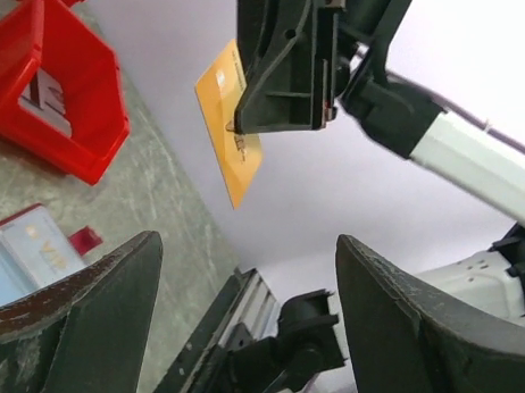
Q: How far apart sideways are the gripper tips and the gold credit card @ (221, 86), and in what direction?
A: My estimate is 1.9 centimetres to the left.
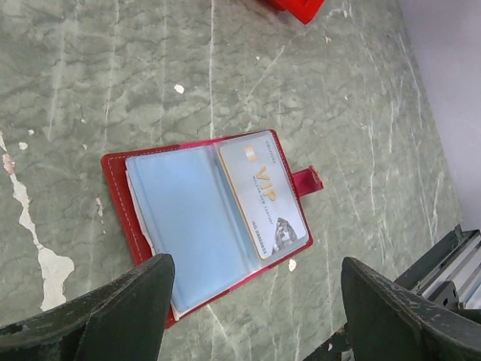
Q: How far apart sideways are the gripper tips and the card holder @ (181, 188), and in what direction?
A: My estimate is 5.2 centimetres to the left.
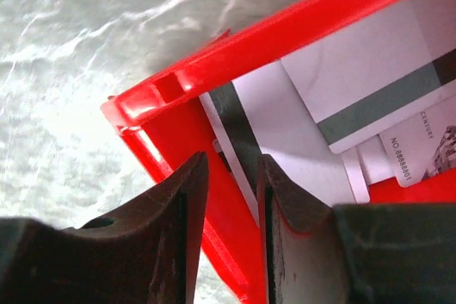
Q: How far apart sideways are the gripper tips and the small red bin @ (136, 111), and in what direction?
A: My estimate is 3.4 centimetres to the left.
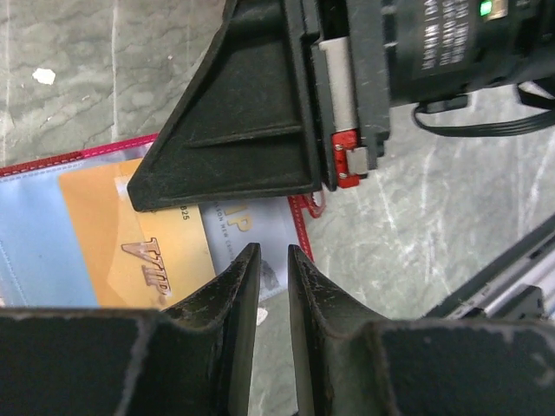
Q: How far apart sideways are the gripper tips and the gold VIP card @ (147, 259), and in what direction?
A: My estimate is 6.0 centimetres to the left.
